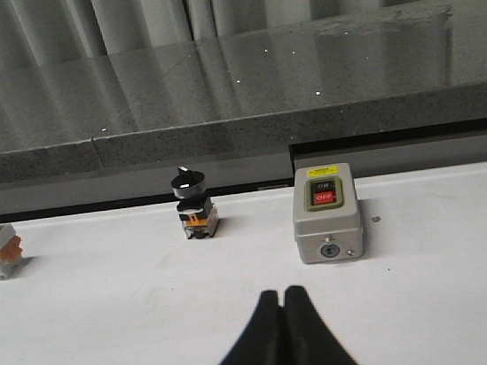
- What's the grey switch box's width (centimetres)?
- 5.6 centimetres
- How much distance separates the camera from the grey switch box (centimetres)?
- 37.1 centimetres
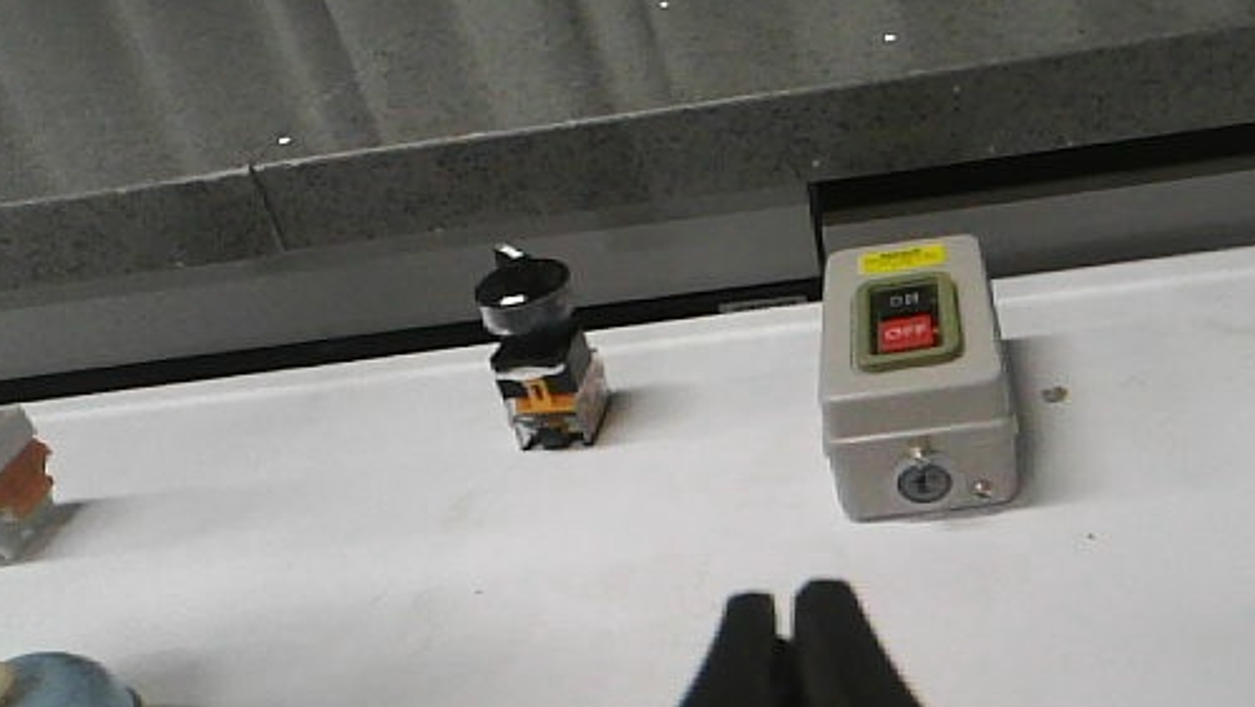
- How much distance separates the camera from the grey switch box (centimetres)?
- 37.2 centimetres
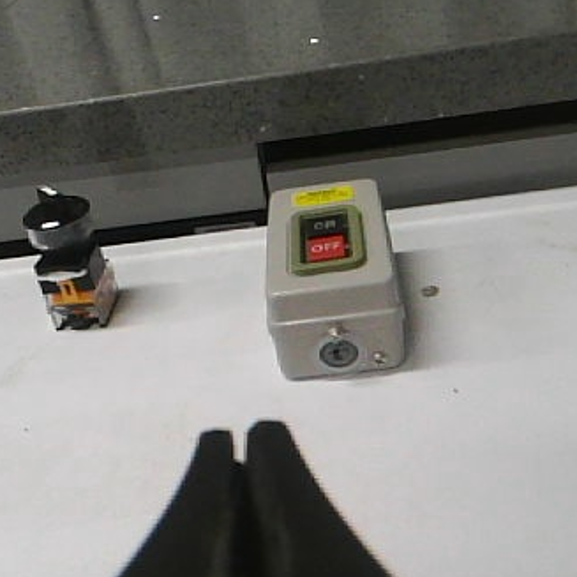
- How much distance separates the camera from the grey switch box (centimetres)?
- 37.1 centimetres
